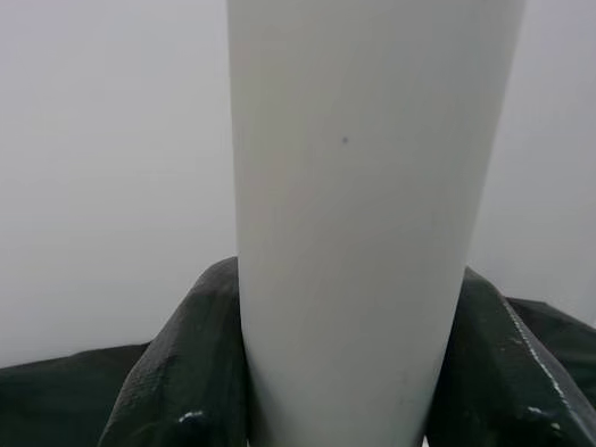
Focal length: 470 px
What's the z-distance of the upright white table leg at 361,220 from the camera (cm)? 5.5 cm
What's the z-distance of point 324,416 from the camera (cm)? 6.4 cm
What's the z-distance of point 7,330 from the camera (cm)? 42.6 cm
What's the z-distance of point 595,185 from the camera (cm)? 88.9 cm
